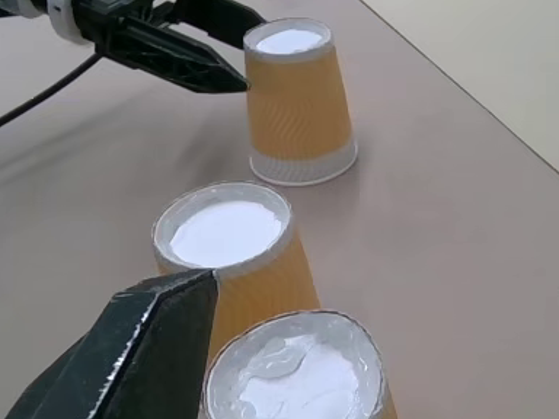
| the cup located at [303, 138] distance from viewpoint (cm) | 34.0 |
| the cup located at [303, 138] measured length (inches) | 3.8 |
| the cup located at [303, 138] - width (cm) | 5.8 |
